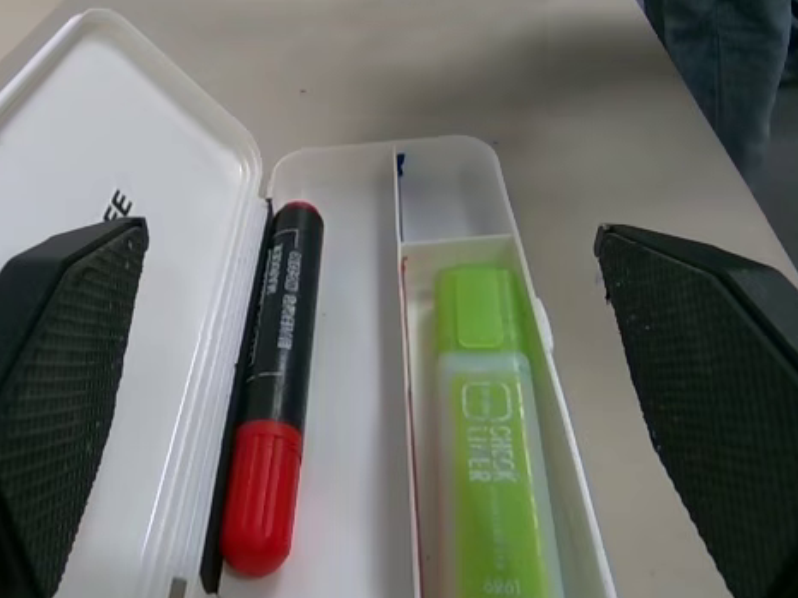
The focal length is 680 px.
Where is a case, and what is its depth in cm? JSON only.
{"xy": [98, 134], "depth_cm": 19.9}
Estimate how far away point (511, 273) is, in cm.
22.5
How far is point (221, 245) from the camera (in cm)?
23.6
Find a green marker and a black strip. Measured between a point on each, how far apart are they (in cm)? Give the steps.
Green marker: at (497, 542), depth ≈ 15.7 cm
Black strip: at (213, 550), depth ≈ 17.2 cm
Difference in the image plane ≈ 7.0 cm
Depth difference = 17.2 − 15.7 = 1.5 cm
Straight-line distance = √(difference in the image plane² + depth difference²) = √(7.0² + 1.5²) = 7.2 cm
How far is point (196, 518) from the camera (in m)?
0.173
